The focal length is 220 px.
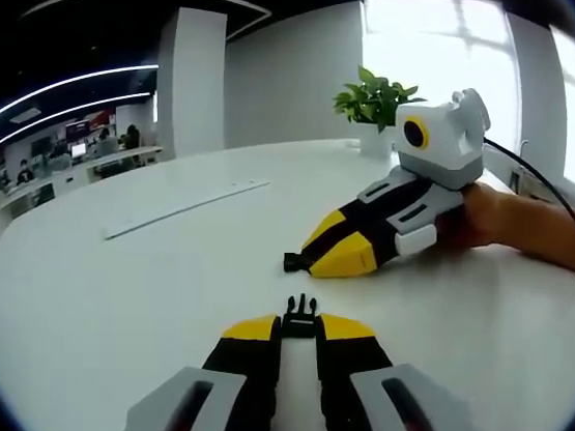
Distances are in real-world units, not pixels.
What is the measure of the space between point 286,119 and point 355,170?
2.456 metres

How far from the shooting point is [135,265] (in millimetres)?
170

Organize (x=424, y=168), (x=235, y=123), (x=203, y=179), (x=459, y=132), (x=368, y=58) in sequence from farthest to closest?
(x=235, y=123), (x=368, y=58), (x=203, y=179), (x=424, y=168), (x=459, y=132)

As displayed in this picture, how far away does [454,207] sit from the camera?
135mm

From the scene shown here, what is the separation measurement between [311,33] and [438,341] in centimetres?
300.5

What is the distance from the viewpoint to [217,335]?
0.374 ft

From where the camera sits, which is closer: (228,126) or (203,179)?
(203,179)

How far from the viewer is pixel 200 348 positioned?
0.103 meters

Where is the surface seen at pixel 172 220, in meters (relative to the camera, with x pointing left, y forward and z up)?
(0.153, 0.264, -0.006)

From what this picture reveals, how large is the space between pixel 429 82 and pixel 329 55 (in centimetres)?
115.6

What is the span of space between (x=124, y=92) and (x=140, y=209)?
6.109 meters

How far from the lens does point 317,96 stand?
2.312m

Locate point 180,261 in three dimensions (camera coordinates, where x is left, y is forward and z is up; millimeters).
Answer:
(98, 181, -42)

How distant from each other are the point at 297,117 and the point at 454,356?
9.272 feet

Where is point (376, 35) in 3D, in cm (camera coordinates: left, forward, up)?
(-97.1, 166.9, 199.4)

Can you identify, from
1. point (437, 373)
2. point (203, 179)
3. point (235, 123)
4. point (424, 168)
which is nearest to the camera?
point (437, 373)

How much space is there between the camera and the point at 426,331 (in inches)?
4.19

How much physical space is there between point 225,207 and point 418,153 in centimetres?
24.8

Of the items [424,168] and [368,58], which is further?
[368,58]

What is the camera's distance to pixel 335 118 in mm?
2284

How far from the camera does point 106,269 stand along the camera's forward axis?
15.8 cm

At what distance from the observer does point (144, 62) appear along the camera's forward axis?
2893mm

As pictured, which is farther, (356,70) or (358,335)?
(356,70)
